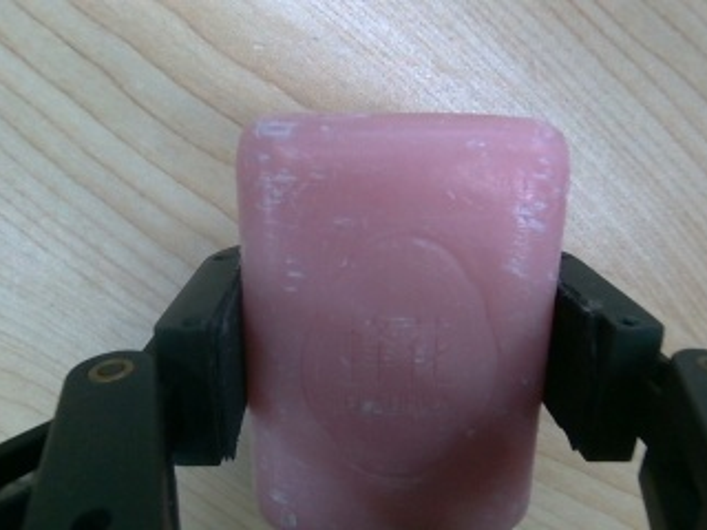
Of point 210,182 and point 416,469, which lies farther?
point 210,182

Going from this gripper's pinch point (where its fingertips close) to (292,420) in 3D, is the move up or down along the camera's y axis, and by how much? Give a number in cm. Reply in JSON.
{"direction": "down", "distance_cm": 1.7}

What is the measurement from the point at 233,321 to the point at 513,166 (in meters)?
0.049

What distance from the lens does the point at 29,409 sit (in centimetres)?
12.8

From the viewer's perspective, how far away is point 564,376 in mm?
81

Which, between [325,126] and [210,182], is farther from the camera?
[210,182]

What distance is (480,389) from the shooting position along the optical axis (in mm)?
76

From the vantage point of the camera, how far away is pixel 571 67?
0.365ft

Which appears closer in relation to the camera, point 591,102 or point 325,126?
point 325,126

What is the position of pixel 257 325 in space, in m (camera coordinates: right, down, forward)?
(-0.016, 0.010, 0.078)

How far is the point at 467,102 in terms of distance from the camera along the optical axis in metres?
0.113

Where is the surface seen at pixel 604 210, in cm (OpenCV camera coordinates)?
(6.3, -1.4, 11.9)

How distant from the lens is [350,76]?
0.363ft

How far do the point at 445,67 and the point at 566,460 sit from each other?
111 millimetres

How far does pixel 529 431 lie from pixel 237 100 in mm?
93

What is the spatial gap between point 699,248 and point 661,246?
0.010 m

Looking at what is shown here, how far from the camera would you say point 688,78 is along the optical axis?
4.42 inches

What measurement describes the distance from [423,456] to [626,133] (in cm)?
9.1

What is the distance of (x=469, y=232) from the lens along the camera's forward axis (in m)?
0.070

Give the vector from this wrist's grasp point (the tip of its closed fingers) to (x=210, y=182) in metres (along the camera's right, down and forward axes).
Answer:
(-0.044, -0.028, 0.003)

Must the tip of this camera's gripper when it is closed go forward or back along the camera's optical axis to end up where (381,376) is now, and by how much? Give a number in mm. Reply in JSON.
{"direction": "back", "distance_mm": 37}

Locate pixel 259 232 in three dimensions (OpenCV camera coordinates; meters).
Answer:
(-0.014, -0.005, 0.073)

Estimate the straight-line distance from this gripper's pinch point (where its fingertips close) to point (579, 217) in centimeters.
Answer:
5.1

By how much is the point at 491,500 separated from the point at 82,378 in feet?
0.222

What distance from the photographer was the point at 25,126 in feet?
0.365
